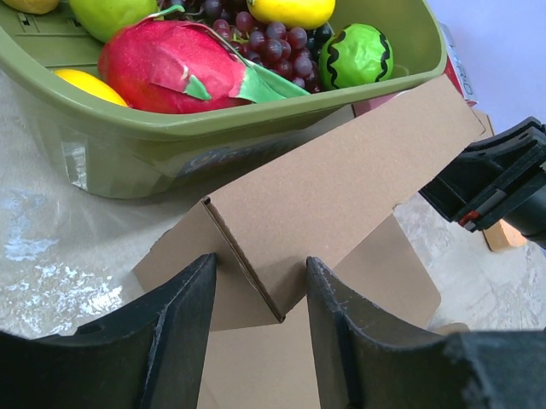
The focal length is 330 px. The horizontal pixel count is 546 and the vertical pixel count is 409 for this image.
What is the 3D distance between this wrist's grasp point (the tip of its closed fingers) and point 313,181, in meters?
0.05

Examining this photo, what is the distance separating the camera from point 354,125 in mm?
199

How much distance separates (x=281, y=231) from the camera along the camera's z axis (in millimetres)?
148

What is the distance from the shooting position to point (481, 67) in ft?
2.24

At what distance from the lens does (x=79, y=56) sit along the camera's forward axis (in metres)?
0.29

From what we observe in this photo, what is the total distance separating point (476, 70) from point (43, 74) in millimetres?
792

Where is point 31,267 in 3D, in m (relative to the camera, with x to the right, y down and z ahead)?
(-0.186, 0.046, 0.247)

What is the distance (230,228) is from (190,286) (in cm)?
3.7

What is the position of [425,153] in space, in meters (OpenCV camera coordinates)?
(0.100, -0.036, 0.225)

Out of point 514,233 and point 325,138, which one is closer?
point 325,138

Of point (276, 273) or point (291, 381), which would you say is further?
point (291, 381)

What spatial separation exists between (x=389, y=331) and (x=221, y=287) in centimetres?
10.3

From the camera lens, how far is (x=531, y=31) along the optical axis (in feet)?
1.99

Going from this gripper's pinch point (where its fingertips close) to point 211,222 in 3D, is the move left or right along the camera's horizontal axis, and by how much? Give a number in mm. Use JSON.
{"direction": "left", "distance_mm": 20}

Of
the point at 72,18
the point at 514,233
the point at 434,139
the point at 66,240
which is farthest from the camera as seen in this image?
the point at 514,233

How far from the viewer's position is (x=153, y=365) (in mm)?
73

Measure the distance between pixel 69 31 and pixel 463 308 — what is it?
1.897 ft

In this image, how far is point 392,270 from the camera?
431 mm

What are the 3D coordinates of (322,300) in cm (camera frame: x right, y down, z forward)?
(1.3, 2.7, 9.7)

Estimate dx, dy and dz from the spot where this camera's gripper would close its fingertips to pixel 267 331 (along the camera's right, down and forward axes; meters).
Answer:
(-0.003, 0.095, 0.173)

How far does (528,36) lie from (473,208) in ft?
1.75

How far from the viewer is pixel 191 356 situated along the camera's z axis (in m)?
0.10

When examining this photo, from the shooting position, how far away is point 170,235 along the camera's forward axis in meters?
0.18

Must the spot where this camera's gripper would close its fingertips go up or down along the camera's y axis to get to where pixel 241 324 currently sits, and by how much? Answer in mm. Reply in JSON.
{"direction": "down", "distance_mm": 32}

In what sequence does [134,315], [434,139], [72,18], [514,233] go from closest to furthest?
1. [134,315]
2. [434,139]
3. [72,18]
4. [514,233]

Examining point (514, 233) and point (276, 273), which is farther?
point (514, 233)

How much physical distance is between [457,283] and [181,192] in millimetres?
416
